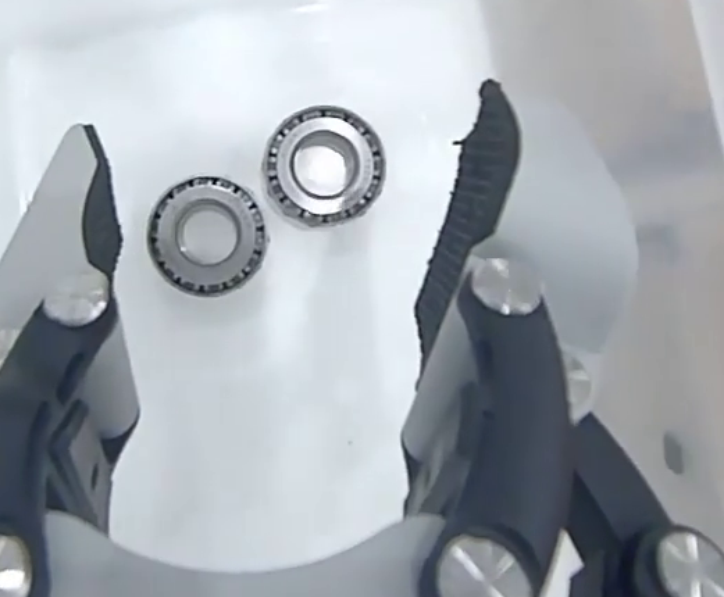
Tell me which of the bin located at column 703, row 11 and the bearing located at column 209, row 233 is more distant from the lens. The bearing.
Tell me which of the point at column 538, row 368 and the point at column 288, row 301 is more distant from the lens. The point at column 288, row 301.
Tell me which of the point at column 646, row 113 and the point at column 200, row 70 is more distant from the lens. The point at column 200, row 70.
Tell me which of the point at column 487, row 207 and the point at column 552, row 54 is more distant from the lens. The point at column 552, row 54.
